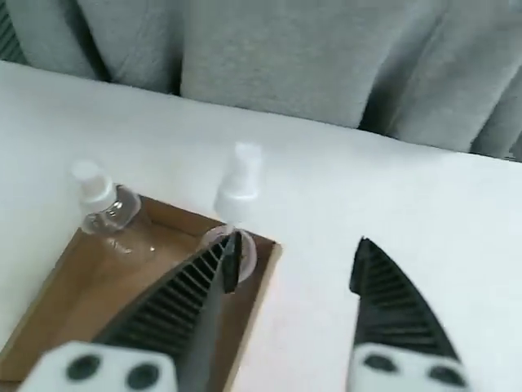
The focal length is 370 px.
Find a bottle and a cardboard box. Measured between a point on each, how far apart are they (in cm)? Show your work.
Bottle: at (115, 216), depth ≈ 24.5 cm
Cardboard box: at (77, 302), depth ≈ 30.1 cm
Offset in the image plane ≈ 9.1 cm
Depth offset = 30.1 - 24.5 = 5.6 cm
Total distance = √(offset in the image plane² + depth offset²) = √(9.1² + 5.6²) = 10.7 cm
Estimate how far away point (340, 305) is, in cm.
31.4
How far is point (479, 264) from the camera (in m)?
0.339
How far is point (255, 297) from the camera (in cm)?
31.3
